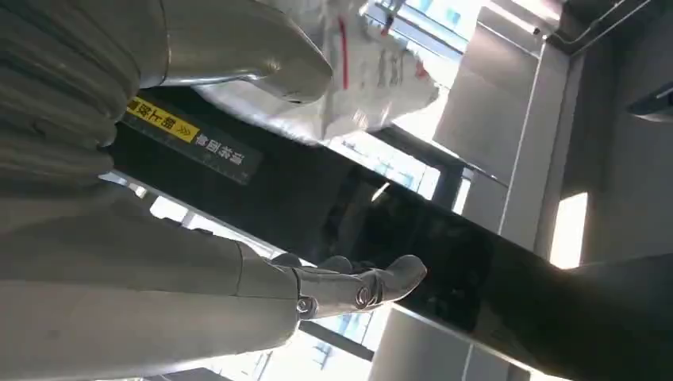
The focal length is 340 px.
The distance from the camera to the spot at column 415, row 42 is 338.6 centimetres.
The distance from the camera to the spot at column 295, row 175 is 44.1 centimetres.
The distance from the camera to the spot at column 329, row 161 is 45.7 centimetres.
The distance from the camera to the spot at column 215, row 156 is 42.5 centimetres.
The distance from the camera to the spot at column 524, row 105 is 318.7 centimetres.
